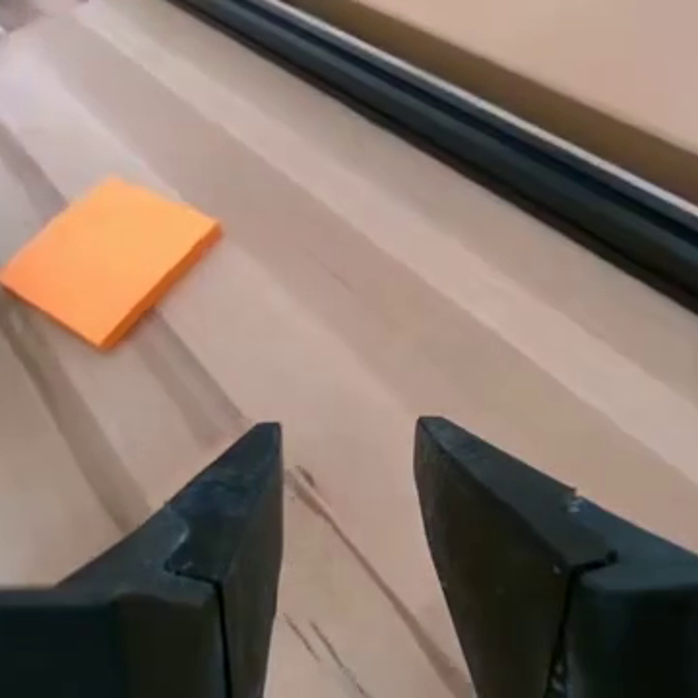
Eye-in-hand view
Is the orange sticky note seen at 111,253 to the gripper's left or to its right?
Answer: left
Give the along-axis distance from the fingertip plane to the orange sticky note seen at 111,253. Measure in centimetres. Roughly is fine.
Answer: 18 cm
